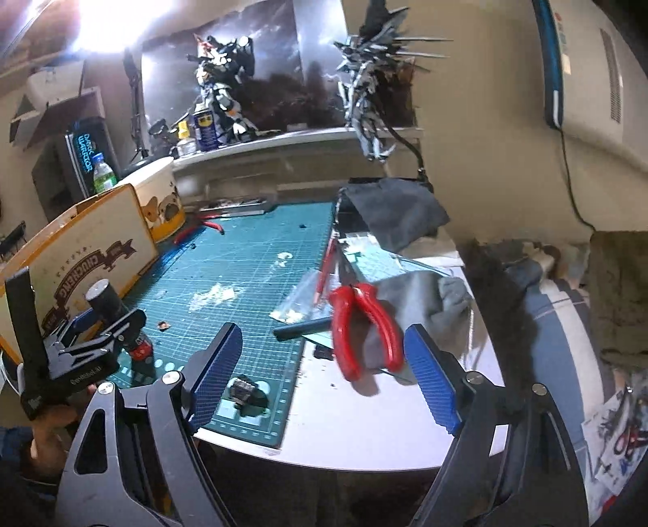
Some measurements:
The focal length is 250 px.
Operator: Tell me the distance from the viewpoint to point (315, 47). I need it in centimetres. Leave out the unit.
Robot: 38.9
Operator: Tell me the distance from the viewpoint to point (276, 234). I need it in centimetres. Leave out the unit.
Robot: 40.4
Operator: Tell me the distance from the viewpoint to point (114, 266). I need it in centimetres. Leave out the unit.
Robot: 29.1
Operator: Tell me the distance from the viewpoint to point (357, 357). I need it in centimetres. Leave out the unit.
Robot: 19.8
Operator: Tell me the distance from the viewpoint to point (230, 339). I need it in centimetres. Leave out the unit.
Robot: 9.6
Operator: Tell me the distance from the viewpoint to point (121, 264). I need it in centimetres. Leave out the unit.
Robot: 30.6
